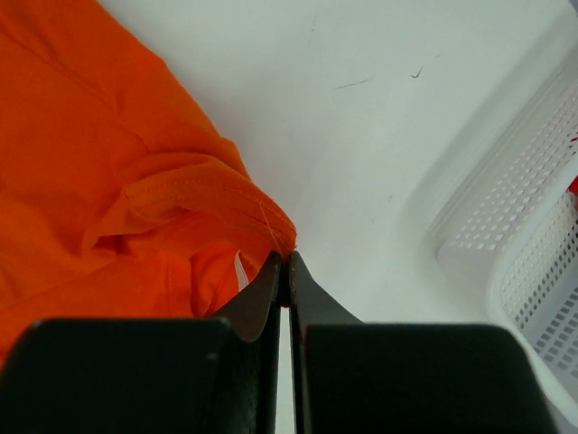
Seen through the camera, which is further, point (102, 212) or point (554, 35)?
point (554, 35)

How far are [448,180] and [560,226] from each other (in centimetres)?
18.2

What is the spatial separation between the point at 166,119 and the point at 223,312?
0.558 feet

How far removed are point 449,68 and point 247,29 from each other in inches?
7.91

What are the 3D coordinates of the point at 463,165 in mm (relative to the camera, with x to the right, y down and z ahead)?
(179, -52, 363)

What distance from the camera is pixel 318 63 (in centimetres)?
29.8

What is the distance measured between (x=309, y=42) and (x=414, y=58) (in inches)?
4.17

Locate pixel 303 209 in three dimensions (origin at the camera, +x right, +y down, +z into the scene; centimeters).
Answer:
(1.2, -0.6, 30.9)

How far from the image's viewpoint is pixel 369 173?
0.326 m

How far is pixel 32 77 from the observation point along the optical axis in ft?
0.706

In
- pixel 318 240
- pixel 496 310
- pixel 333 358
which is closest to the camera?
pixel 333 358

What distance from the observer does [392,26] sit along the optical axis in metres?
0.317

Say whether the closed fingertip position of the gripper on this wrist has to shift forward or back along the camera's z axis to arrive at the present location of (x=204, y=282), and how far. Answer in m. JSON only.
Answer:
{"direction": "forward", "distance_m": 0.087}

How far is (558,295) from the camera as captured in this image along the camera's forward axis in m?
0.430

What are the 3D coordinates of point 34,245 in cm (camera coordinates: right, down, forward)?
(-15.4, 1.7, 21.1)

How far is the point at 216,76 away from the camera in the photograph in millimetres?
272

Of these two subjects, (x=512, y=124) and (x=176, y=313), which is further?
(x=512, y=124)

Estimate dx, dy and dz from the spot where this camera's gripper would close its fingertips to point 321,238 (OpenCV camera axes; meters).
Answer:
(0.031, 0.001, 0.169)

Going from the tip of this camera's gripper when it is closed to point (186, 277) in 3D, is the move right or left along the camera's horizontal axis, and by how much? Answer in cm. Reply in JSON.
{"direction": "left", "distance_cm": 6.7}

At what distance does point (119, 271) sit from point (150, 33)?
0.558 ft

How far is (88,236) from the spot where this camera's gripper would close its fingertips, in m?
0.142

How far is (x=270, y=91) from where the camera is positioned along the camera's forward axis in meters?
0.287

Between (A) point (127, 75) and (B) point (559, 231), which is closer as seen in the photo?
(A) point (127, 75)

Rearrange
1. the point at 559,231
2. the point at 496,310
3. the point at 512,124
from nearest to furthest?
the point at 496,310 → the point at 512,124 → the point at 559,231

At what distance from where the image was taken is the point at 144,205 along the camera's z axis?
20.9cm

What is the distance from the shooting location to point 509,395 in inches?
1.14

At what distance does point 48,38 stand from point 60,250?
0.424ft
